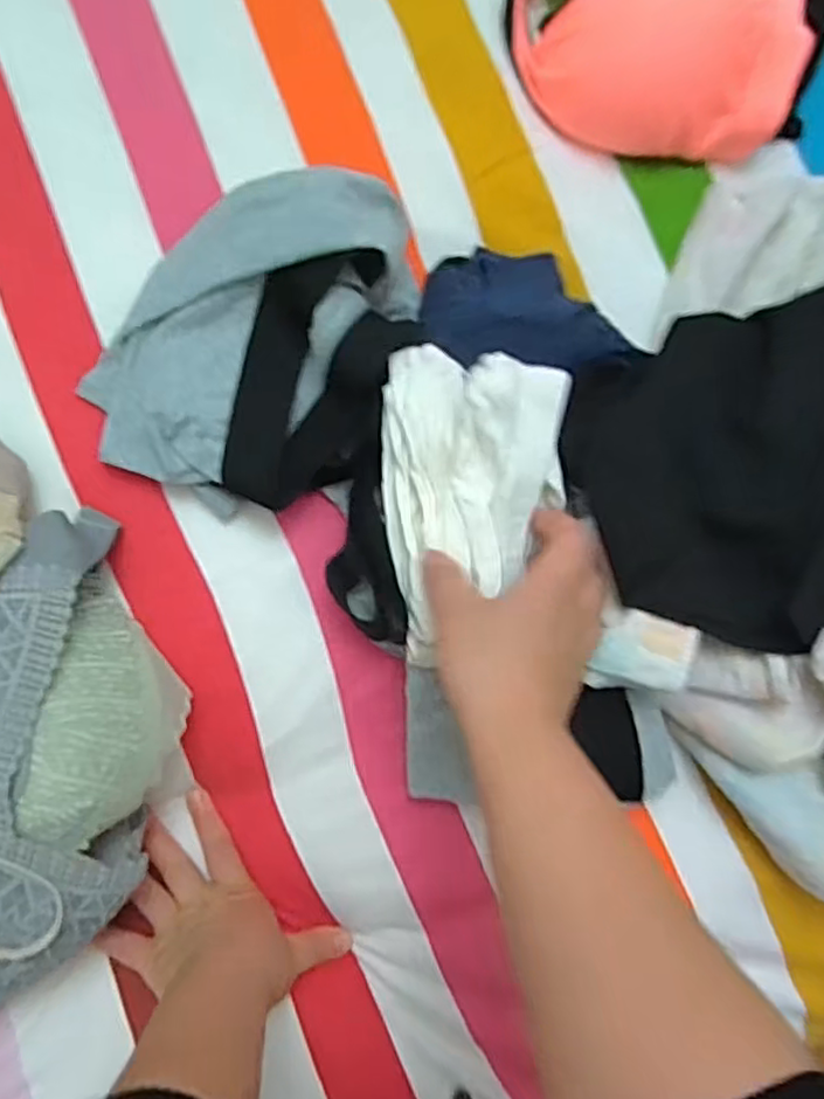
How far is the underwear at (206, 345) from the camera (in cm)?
41.3
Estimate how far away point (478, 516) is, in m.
0.371
